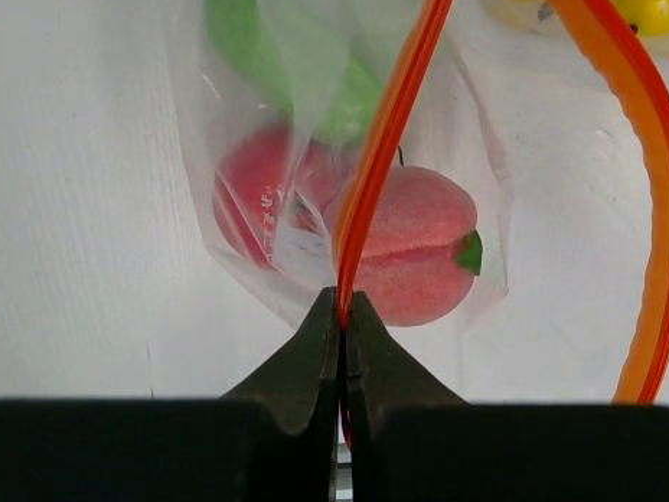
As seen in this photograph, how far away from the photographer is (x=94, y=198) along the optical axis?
346 mm

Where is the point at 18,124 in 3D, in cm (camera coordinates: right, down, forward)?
(-18.5, -7.4, 33.1)

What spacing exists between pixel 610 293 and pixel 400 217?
0.219m

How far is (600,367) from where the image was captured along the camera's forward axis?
1.292 ft

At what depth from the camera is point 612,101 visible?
0.329m

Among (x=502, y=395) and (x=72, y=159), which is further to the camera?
(x=502, y=395)

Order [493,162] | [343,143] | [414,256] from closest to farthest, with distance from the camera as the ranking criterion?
1. [414,256]
2. [343,143]
3. [493,162]

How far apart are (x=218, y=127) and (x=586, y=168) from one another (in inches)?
8.93

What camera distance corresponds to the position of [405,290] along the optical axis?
0.240 metres

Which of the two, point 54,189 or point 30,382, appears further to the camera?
point 30,382

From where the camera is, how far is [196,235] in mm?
356

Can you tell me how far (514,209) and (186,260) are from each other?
0.210 meters

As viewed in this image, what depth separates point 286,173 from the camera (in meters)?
0.281

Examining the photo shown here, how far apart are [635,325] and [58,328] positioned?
38.9 centimetres

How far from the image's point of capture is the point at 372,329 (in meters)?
0.113

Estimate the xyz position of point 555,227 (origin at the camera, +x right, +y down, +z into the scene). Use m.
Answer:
(0.143, -0.015, 0.357)

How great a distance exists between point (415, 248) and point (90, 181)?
21.5cm

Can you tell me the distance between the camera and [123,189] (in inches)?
13.58

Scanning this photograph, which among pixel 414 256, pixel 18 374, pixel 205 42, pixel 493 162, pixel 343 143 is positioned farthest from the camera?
pixel 18 374

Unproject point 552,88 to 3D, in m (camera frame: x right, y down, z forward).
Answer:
(0.131, -0.097, 0.328)

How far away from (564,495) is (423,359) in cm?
36.7

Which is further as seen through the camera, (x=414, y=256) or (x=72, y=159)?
(x=72, y=159)

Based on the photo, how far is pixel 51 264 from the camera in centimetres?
36.0
